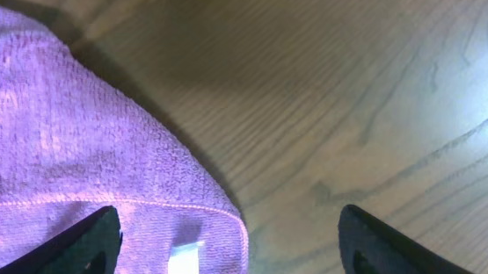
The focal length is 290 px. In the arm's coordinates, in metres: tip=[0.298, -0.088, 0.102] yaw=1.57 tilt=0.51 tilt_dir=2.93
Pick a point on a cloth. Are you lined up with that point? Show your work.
Cloth: pixel (61, 152)
Where the gripper would land: (209, 187)
Gap right in the image ≈ -0.093 m
Gap up in the image ≈ 0.022 m
Image right, in the arm's axes = (cos(yaw), sin(yaw)) = (cos(1.57), sin(1.57)) = (0.001, 1.000)
Image up, in the arm's axes = (-sin(yaw), cos(yaw)) = (-1.000, 0.001)
Move = gap right · image right + gap up · image up = -0.093 · (0.001, 1.000) + 0.022 · (-1.000, 0.001) = (-0.022, -0.093) m
New position = tip + move = (0.298, -0.088) + (-0.022, -0.093) = (0.276, -0.181) m
Length of the move = √((-0.022)² + (-0.093)²) = 0.096 m
Lined up (within 0.02 m)? 0.096 ≥ 0.02, so no
